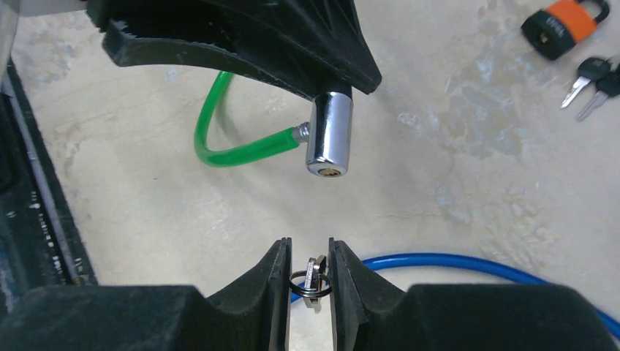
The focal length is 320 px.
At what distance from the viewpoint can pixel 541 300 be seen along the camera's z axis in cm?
3.3

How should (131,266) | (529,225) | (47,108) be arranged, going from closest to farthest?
(529,225) → (131,266) → (47,108)

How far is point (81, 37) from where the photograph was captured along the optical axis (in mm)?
403

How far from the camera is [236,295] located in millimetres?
79

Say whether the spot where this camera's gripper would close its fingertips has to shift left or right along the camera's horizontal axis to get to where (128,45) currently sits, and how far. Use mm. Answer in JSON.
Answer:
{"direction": "left", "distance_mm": 71}

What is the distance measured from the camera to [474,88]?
307 millimetres

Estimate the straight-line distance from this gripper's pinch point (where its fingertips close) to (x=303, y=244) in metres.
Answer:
0.168

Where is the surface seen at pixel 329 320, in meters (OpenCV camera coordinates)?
(0.013, 0.132, 0.296)

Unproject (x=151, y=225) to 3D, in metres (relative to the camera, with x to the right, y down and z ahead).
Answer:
(-0.179, 0.050, 0.344)

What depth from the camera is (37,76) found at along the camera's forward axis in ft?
1.331

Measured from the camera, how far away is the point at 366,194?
0.309m

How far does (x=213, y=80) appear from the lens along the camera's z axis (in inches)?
14.13

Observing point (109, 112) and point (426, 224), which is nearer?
point (426, 224)

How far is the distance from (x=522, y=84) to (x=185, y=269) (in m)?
0.382

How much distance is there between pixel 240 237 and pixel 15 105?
0.354 metres

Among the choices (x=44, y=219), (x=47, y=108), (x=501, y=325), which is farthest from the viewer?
(x=47, y=108)

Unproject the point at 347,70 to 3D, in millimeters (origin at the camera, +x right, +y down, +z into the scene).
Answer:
(16, -55, 160)

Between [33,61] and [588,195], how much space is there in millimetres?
647

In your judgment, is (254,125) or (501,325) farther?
(254,125)

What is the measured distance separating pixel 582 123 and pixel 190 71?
1.324 feet

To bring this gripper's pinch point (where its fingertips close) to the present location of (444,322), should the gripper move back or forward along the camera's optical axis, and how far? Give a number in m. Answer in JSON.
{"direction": "back", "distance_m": 0.115}

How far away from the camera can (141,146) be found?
36.2cm

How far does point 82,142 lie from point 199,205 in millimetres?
176

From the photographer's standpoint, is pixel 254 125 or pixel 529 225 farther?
pixel 254 125

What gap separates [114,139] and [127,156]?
1.15 inches

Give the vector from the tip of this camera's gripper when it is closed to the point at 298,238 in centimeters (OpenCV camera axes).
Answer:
(-1.5, 3.2, 16.5)

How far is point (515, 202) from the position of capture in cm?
28.5
